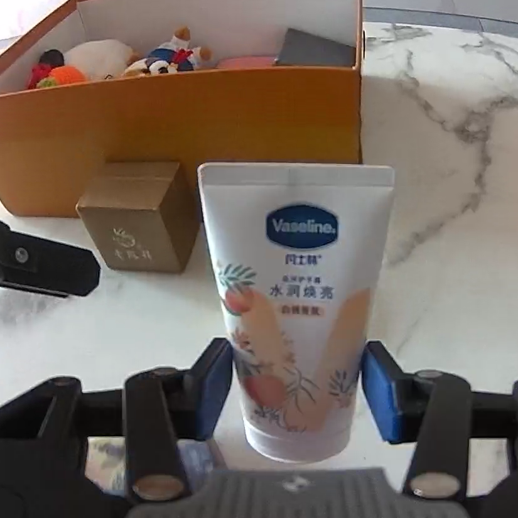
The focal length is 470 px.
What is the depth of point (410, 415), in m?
0.094
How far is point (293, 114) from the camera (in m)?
0.250
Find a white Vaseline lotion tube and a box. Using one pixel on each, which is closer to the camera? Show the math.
White Vaseline lotion tube: at (297, 237), depth ≈ 11.3 cm
Box: at (136, 209), depth ≈ 25.6 cm
Comparison: 11.3 < 25.6
Closer: white Vaseline lotion tube
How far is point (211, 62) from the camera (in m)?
0.446
